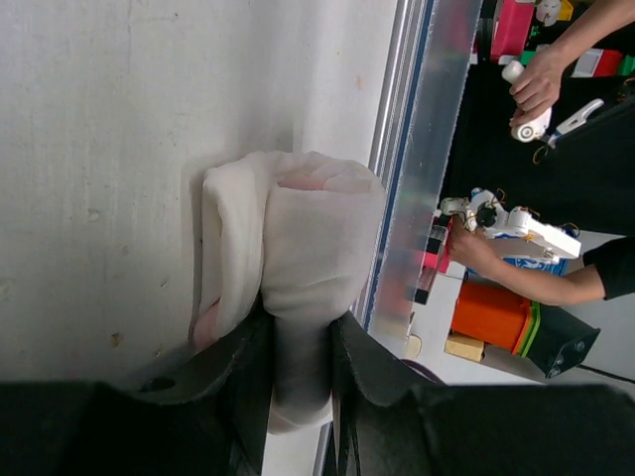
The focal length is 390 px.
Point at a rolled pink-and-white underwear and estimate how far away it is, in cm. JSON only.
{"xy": [298, 228], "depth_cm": 11.0}
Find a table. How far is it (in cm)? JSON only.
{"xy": [99, 119], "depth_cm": 6.5}
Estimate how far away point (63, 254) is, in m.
0.065
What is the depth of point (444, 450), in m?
0.031
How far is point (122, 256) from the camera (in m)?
0.077
